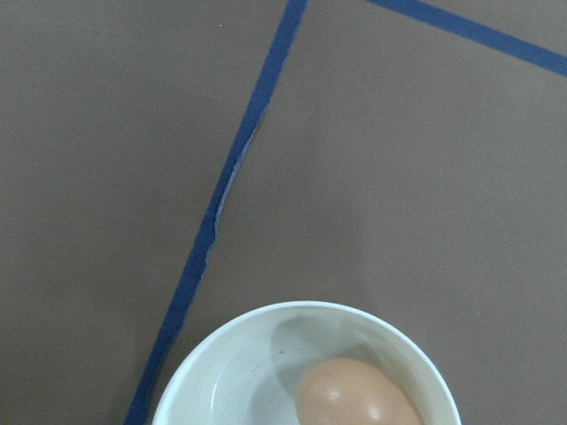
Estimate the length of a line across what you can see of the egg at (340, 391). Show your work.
True size ~ 4.9 cm
Edge pixels: (297, 391), (402, 391)
Size in pixels = 402 - 297 = 105 px
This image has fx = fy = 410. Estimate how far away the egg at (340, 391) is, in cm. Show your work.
Depth = focal length * true size / size in pixels = 410 * 4.9 / 105 = 19.1 cm
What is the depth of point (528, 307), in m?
0.209
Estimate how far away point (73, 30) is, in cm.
21.1
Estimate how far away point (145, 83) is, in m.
0.211
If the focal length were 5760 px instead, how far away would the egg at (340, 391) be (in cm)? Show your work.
Depth = focal length * true size / size in pixels = 5760 * 4.9 / 105 = 268.8 cm
